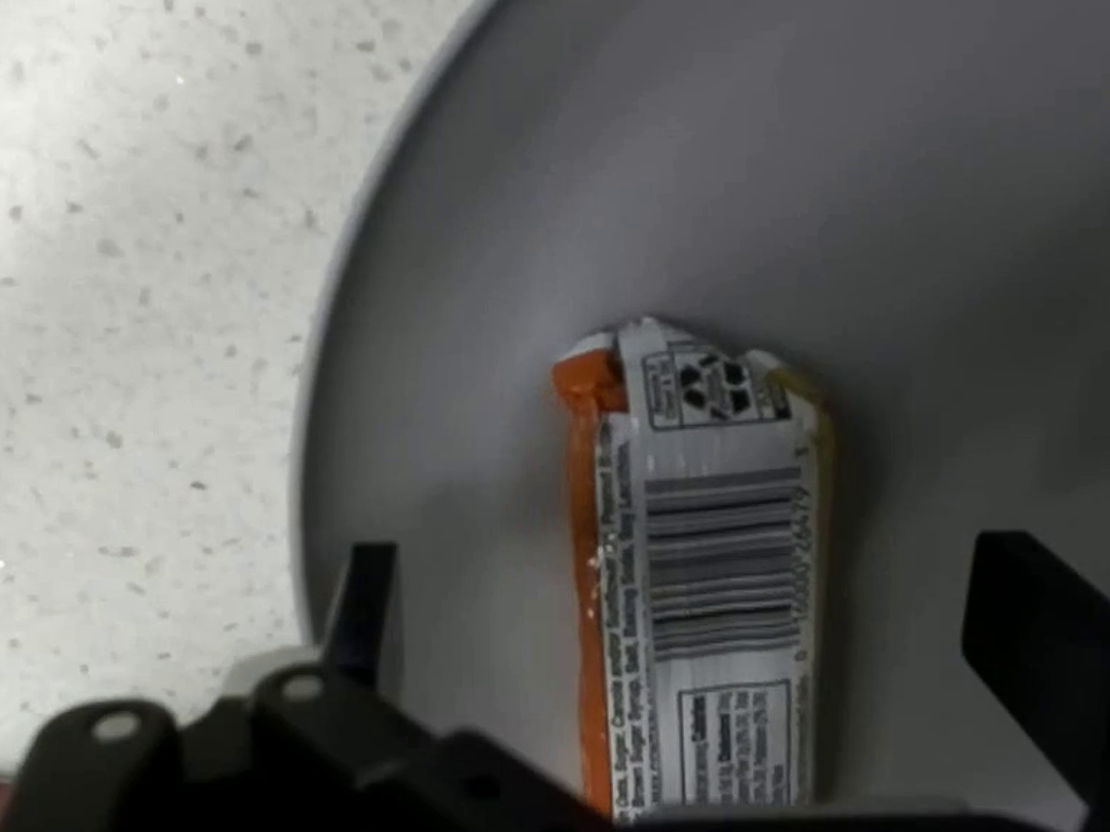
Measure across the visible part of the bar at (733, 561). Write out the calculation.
True span ≈ 4.0 cm
Endpoints: (577, 572), (822, 556)
Span in the image = √((822 − 577)² + (572 − 556)²) = 246 px
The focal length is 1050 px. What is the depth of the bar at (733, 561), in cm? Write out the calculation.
Distance from the camera = focal length × true span ÷ span in the image = 1050 × 4.0 ÷ 246 = 17.1 cm
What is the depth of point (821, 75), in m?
0.173
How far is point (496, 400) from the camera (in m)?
0.186
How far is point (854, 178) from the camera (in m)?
0.178
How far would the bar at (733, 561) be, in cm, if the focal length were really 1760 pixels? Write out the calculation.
Distance from the camera = focal length × true span ÷ span in the image = 1760 × 4.0 ÷ 246 = 28.6 cm
